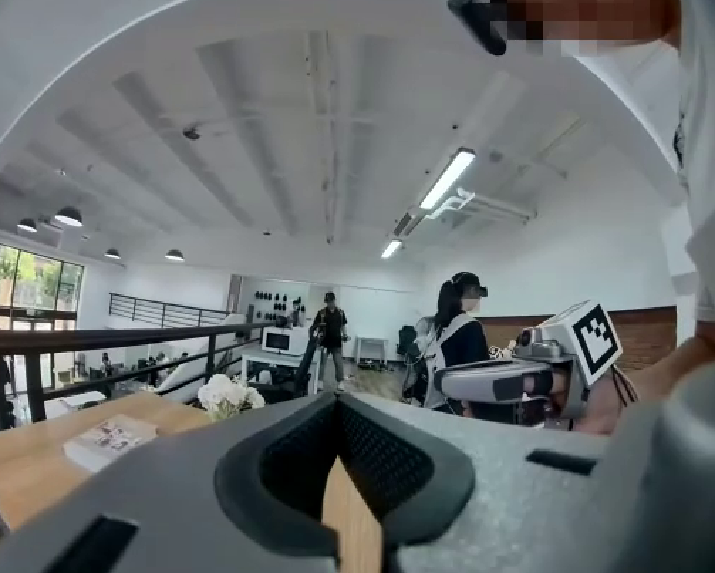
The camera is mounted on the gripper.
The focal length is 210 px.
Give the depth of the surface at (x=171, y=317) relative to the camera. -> Approx. 17.6 ft
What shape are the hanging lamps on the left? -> The hanging lamps are dome-shaped.
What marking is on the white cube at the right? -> A black and white square marker
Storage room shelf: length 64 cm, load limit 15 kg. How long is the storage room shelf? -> 64 cm
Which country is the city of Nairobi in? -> Kenya
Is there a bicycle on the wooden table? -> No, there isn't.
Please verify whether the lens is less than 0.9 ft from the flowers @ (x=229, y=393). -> Nope
